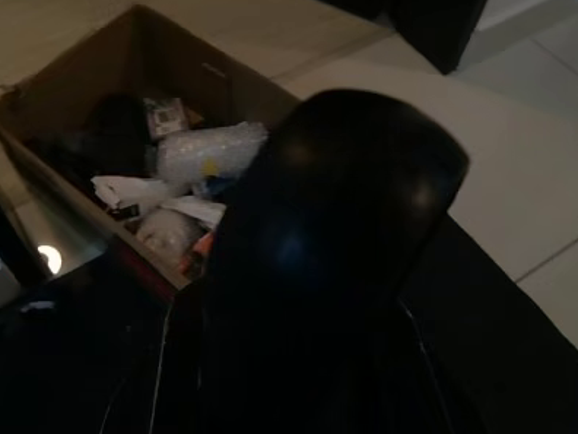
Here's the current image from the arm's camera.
**Question:** Camera-to-pixel 13,309 range, in cm? Roughly is fine. Answer in JSON.
**Answer:** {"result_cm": 76}

**Question:** Estimate depth: pixel 126,91. (Unit: cm) Roughly is fine. Answer in JSON.
**Answer:** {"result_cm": 94}

**Question:** Order pixel 533,46 and pixel 260,114 by distance to the camera: which is closest? Answer in JSON.
**Answer:** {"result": "pixel 260,114"}

**Question:** What's the range from the camera to pixel 496,2, in cm? Roughly is fine. Answer in JSON.
**Answer:** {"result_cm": 99}

**Question:** Estimate, in the real 3D scene, the distance from pixel 148,110 to pixel 126,91. (Unit: cm) Roughly is fine. Answer in JSON.
**Answer:** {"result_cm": 6}

**Question:** Please verify whether the lens is less than 200 cm from pixel 148,110. Answer in JSON.
**Answer:** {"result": true}

**Question:** Under 60 cm from the camera, pixel 577,285? Answer in JSON.
**Answer:** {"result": false}

**Question:** Determine the distance from pixel 577,285 to pixel 533,46. (Unit: cm) Roughly is fine. Answer in JSON.
**Answer:** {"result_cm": 48}

